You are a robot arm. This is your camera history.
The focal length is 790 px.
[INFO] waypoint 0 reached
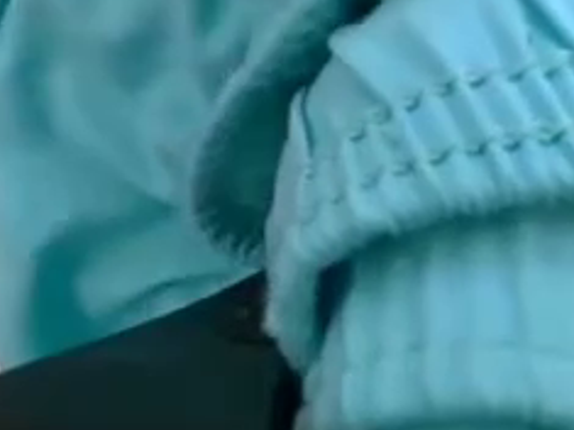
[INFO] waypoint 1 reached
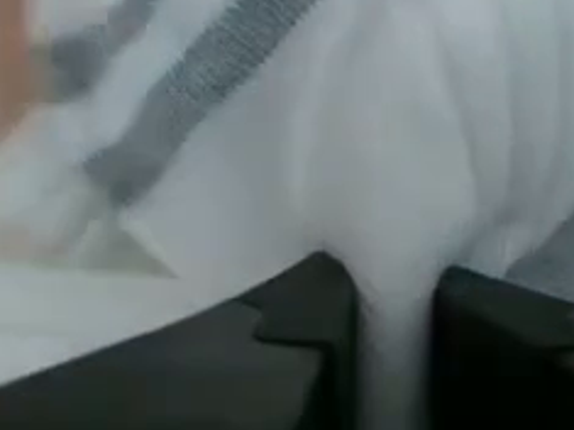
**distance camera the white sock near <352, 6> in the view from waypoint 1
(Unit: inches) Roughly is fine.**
4 in

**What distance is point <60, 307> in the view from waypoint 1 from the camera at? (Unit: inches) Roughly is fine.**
5 in

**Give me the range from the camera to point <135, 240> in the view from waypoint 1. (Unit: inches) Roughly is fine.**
5 in

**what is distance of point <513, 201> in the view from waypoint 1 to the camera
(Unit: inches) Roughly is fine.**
4 in

